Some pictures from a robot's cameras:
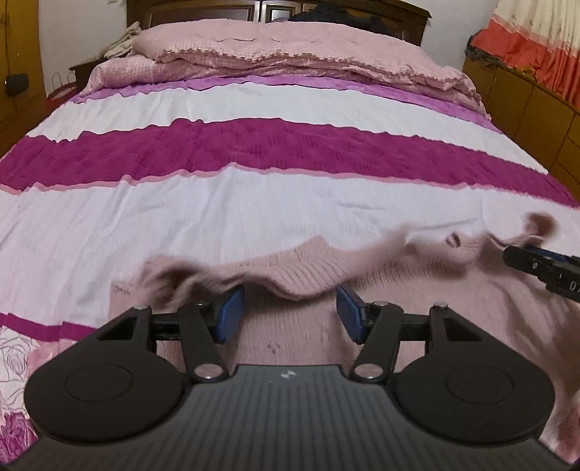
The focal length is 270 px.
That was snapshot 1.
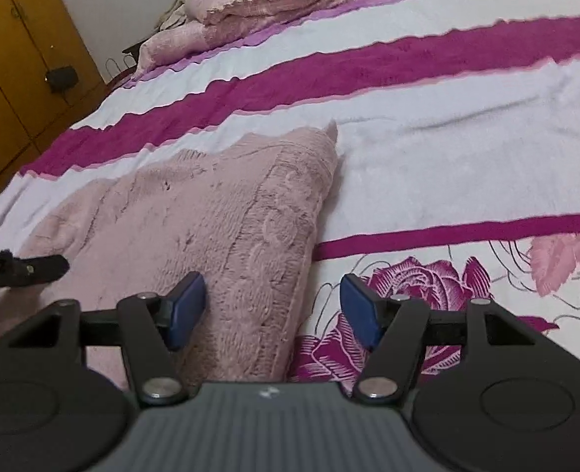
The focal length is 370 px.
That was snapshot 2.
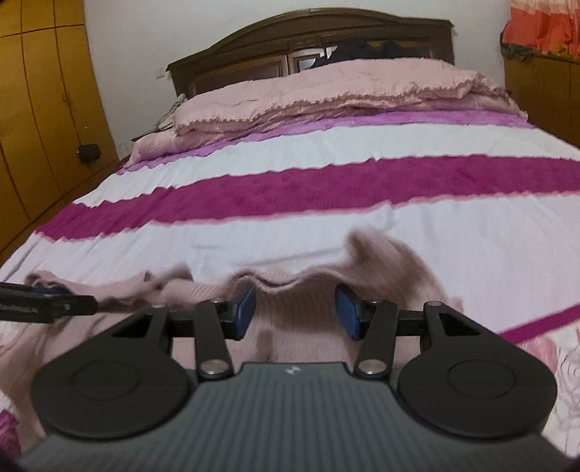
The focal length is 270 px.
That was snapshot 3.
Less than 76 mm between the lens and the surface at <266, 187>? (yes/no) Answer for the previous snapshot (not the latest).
no
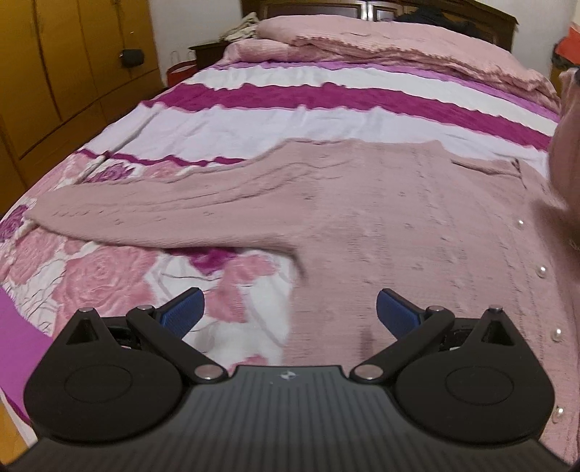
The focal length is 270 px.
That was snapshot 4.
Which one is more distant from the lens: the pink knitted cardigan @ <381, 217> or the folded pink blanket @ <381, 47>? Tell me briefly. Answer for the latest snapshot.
The folded pink blanket is the more distant one.
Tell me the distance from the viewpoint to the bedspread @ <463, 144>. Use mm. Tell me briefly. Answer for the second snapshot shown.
About 235 mm.
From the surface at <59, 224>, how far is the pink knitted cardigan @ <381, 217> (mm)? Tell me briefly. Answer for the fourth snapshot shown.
Around 395 mm.
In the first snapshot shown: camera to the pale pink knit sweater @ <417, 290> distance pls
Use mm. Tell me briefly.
182 mm, roughly.
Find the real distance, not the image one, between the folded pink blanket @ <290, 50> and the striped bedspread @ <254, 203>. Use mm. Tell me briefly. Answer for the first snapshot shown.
Just about 725 mm.
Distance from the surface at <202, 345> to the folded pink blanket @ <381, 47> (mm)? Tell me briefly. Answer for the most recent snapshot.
Estimated: 1089 mm.
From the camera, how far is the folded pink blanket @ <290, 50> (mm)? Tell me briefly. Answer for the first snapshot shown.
Its depth is about 751 mm.
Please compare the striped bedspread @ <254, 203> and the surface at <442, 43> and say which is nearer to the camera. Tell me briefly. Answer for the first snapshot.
The striped bedspread @ <254, 203> is in front.
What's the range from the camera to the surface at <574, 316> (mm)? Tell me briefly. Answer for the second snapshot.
About 128 mm.
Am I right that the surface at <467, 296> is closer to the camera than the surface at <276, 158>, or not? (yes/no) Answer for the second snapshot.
yes
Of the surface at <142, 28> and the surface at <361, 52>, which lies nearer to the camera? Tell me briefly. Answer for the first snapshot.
That's the surface at <361, 52>.
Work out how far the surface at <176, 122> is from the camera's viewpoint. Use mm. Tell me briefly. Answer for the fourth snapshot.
Somewhere near 466 mm.
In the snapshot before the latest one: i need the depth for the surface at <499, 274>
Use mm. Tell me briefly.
It's about 187 mm away.
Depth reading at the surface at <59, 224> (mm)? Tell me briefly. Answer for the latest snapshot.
267 mm, roughly.
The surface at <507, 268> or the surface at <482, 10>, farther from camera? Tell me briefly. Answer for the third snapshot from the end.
The farther one is the surface at <482, 10>.
